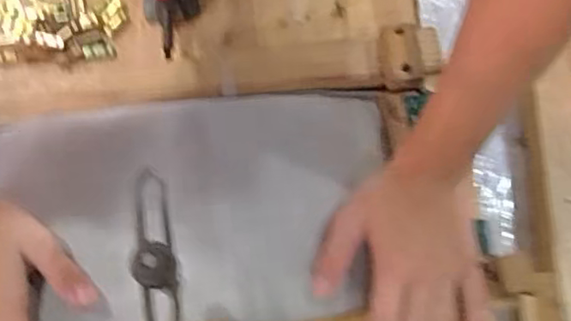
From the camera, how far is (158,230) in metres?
0.481

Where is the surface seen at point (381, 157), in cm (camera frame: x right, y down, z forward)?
(8.5, -0.3, 52.4)

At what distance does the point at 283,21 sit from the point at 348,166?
198 mm

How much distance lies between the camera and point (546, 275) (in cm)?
50.8

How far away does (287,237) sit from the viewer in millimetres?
483

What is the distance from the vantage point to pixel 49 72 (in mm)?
585

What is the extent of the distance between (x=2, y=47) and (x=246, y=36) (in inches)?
9.86

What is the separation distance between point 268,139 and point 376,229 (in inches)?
4.92

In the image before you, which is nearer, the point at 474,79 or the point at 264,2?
the point at 474,79

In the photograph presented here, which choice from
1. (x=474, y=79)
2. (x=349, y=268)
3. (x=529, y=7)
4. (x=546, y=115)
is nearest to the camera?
(x=529, y=7)

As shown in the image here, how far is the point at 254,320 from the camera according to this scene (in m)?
0.457

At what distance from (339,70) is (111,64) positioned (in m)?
0.229

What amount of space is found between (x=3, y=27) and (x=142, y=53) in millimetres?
150

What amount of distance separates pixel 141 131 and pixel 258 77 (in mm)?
118

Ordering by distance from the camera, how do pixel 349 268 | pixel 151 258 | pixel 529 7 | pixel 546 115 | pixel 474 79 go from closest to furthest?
pixel 151 258 → pixel 529 7 → pixel 474 79 → pixel 349 268 → pixel 546 115

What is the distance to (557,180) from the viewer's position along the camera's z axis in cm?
54.3

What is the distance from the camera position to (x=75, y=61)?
0.593m

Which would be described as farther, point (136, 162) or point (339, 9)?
point (339, 9)

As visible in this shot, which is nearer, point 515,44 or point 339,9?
point 515,44

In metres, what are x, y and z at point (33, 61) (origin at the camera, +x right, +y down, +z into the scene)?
(-0.253, -0.100, 0.591)

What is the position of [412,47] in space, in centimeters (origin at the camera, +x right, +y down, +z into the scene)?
(11.4, -10.2, 53.3)

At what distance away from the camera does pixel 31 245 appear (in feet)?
1.485

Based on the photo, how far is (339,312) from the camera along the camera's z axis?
1.493 feet
